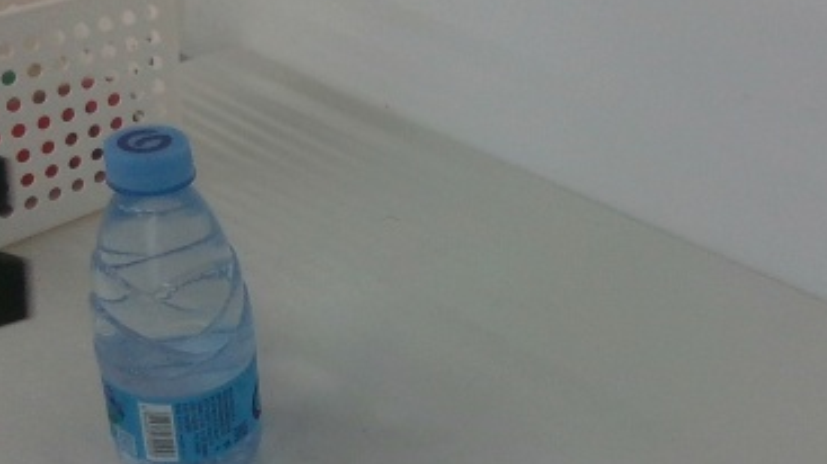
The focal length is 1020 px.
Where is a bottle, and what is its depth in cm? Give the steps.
Pixel: (167, 287)
Opposite edges: (94, 317), (249, 303)
Apparent size = √((249 − 94)² + (317 − 303)²) = 156 px
Physical size ≈ 6.2 cm
Distance = focal length × physical size / apparent size = 1020 × 6.2 / 156 = 40.5 cm
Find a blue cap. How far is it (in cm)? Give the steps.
Pixel: (147, 149)
Opposite edges: (104, 161), (190, 161)
Apparent size = 190 − 104 = 86 px
Physical size ≈ 3.1 cm
Distance = focal length × physical size / apparent size = 1020 × 3.1 / 86 = 36.8 cm
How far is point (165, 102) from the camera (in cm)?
66.0
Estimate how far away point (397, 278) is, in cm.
60.7
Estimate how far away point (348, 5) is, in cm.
79.7
